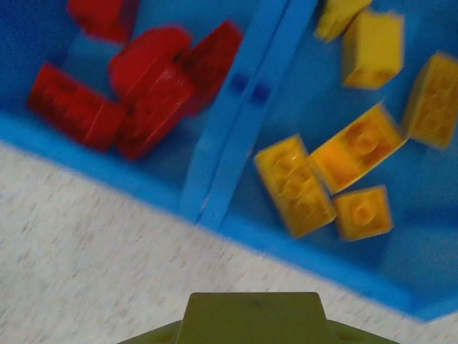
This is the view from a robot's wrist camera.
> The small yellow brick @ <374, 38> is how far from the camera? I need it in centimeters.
23.2 cm.
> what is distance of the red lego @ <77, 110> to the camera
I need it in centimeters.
21.2 cm.
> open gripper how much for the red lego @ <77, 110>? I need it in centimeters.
3.2 cm.
